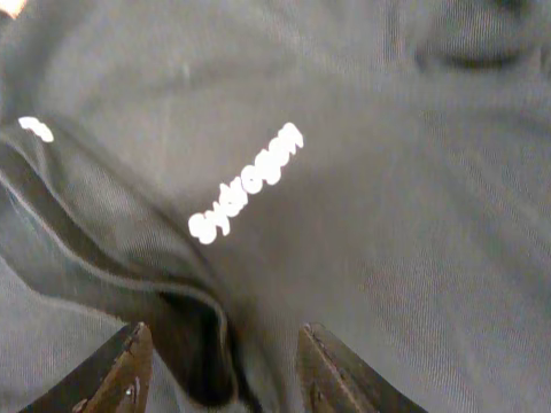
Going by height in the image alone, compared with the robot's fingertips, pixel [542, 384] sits lower.
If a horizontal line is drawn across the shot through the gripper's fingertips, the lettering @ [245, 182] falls above it.
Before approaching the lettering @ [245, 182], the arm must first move 9 millimetres right and 12 millimetres up.
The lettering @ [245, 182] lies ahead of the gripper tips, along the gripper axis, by 82 millimetres.
